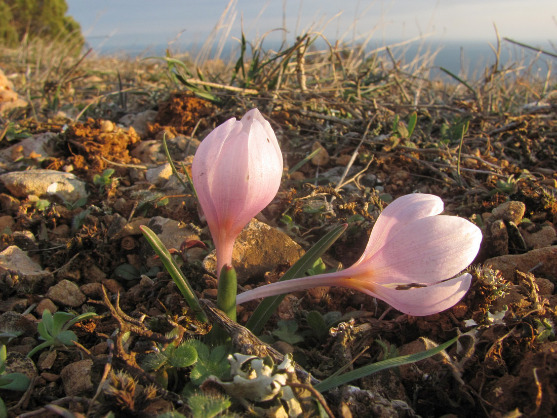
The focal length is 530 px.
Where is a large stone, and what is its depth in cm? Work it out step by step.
Position in the image: (257, 251)
Edge pixels: (203, 266), (296, 243)
Size in the image = √((296 − 203)² + (266 − 243)²) = 96 px
Actual size ≈ 4.3 cm
Depth = focal length × actual size / size in the image = 530 × 4.3 / 96 = 23.7 cm
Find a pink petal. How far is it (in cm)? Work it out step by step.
Position in the image: (423, 252)
Edge pixels: (346, 273), (481, 233)
Size in the image = √((481 − 346)² + (273 − 233)²) = 141 px
Actual size ≈ 4.6 cm
Depth = focal length × actual size / size in the image = 530 × 4.6 / 141 = 17.3 cm
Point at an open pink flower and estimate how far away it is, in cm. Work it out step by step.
Position in the image: (404, 259)
Edge pixels: (237, 302), (480, 239)
Size in the image = √((480 − 237)² + (302 − 239)²) = 251 px
Actual size ≈ 8.4 cm
Depth = focal length × actual size / size in the image = 530 × 8.4 / 251 = 17.7 cm
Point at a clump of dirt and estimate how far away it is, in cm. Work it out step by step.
Position in the image: (96, 147)
Edge pixels: (49, 167), (138, 136)
Size in the image = √((138 − 49)² + (167 − 136)²) = 94 px
Actual size ≈ 6.0 cm
Depth = focal length × actual size / size in the image = 530 × 6.0 / 94 = 33.8 cm
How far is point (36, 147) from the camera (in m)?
0.346
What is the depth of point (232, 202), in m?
0.175
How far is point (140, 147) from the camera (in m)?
0.353
